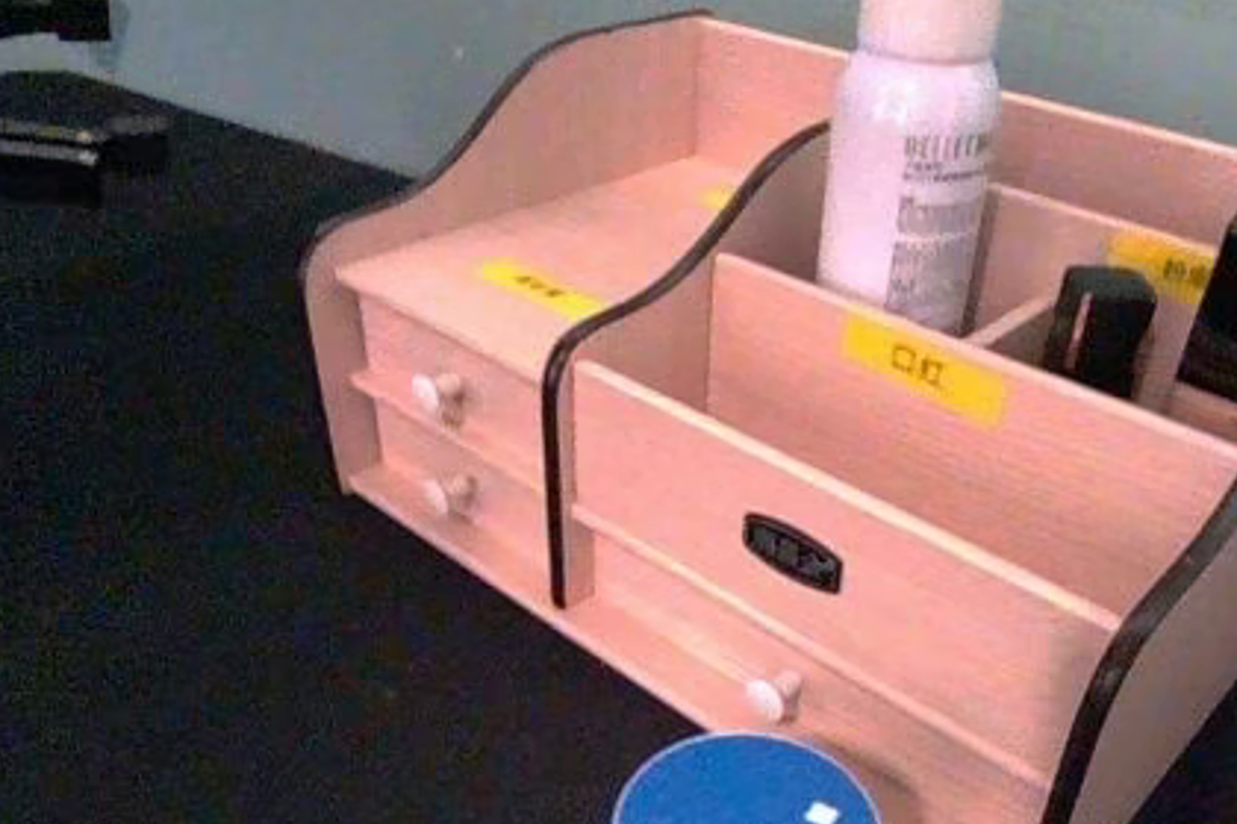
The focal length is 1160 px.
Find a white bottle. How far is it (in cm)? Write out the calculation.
Pixel: (917, 95)
Opposite edges: (834, 107), (991, 133)
Span in pixels = √((991 - 834)² + (133 - 107)²) = 159 px
True span ≈ 4.1 cm
Distance from the camera = focal length · true span / span in pixels = 1160 · 4.1 / 159 = 29.9 cm
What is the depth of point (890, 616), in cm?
26.9
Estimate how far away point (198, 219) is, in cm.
61.3
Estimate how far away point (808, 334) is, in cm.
32.4
